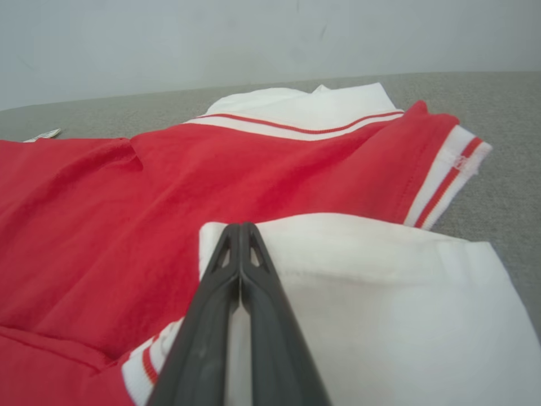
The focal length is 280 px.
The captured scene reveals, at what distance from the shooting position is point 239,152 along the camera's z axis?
0.157 metres

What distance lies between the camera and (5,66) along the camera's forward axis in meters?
0.489

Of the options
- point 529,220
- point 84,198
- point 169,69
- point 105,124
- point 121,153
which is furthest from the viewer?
point 169,69

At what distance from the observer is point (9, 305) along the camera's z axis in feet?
0.403

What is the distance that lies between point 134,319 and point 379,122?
0.158 metres

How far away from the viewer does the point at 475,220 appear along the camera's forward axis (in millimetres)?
135

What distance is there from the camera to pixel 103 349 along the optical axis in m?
0.106

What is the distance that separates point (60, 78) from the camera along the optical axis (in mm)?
495

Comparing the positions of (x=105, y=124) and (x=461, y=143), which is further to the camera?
(x=105, y=124)

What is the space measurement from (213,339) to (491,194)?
15.4cm

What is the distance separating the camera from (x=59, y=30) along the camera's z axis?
0.431 metres

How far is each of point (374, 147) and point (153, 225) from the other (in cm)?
11.4

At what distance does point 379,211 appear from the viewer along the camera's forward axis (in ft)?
0.386

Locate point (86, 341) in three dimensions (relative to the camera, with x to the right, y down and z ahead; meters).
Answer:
(-0.075, 0.057, 0.107)

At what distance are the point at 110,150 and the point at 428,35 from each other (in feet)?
1.365

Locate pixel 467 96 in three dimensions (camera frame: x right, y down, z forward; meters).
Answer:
(0.152, -0.083, 0.222)

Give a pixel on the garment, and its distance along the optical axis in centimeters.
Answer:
(58,225), 15.6 centimeters

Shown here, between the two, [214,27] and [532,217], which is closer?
[532,217]
